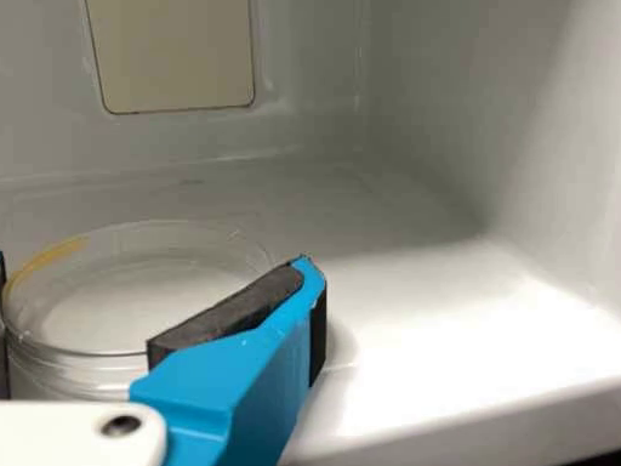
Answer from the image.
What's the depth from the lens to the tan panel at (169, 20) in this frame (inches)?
Estimated at 13.8 inches.
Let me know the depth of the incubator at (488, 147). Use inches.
About 10.4 inches from the camera.
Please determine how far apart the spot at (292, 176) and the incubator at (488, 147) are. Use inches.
About 5.0 inches apart.
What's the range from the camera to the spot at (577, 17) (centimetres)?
I'd estimate 19.2 centimetres.
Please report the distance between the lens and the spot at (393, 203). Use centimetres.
That's 30.2 centimetres.
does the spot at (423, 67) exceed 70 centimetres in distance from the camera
No
